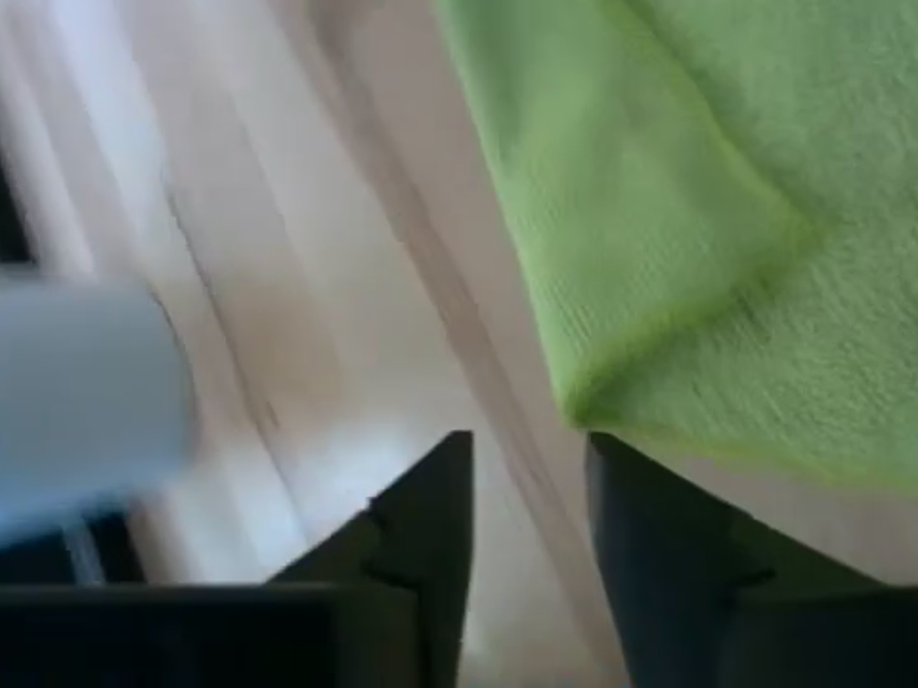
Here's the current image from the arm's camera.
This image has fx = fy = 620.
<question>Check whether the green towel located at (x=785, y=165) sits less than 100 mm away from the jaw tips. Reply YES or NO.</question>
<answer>YES</answer>
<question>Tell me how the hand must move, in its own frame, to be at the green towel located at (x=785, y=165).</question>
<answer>right 52 mm, up 48 mm, forward 32 mm</answer>
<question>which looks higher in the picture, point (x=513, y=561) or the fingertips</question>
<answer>the fingertips</answer>
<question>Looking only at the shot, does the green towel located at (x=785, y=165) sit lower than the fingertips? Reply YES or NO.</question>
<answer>NO</answer>
